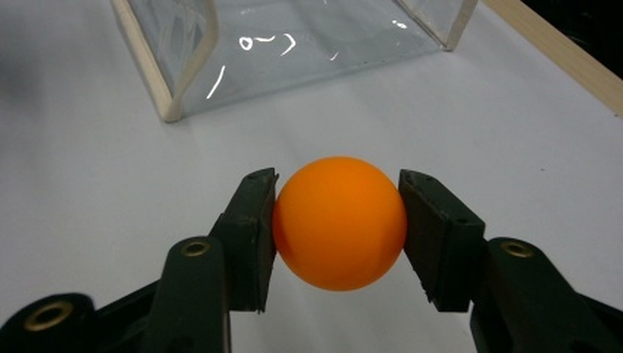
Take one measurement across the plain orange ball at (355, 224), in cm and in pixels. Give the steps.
Actual size ≈ 3.6 cm
Opposite edges: (274, 224), (406, 224)
Apparent size = 406 - 274 = 132 px
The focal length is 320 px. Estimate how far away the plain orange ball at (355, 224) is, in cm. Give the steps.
Depth = focal length · actual size / apparent size = 320 · 3.6 / 132 = 8.7 cm
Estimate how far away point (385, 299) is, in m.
0.164
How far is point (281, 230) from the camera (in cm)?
8.5
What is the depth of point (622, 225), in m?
0.207
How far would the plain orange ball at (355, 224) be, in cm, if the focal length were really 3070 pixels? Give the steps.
Depth = focal length · actual size / apparent size = 3070 · 3.6 / 132 = 83.7 cm
